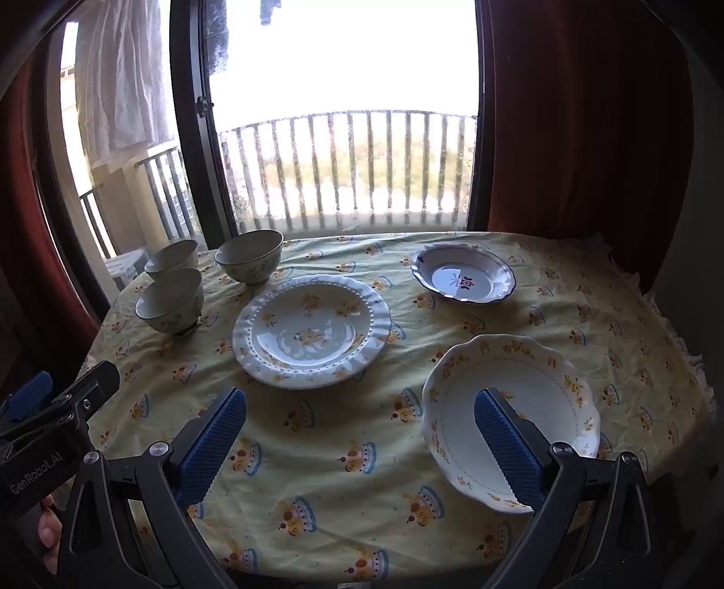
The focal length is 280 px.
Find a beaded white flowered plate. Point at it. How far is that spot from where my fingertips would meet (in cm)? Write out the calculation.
Where the fingertips would meet: pixel (362, 387), depth ≈ 12.9 cm
Beaded white flowered plate: pixel (315, 330), depth ≈ 37.9 cm
Ahead = object depth - fingertip depth = 37.9 - 12.9 = 25.0 cm
Right of the fingertips ≈ -6.2 cm
Down from the fingertips ≈ -1.0 cm
Distance = √(ahead² + right² + down²) = √(25.0² + (-6.2)² + (-1.0)²) = 25.8 cm
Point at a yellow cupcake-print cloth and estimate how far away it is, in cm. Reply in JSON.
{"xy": [330, 485], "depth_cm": 22.5}
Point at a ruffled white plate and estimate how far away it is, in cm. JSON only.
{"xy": [464, 272], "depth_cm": 46.8}
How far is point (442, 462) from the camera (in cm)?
20.8
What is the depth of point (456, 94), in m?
0.542
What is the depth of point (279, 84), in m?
0.520
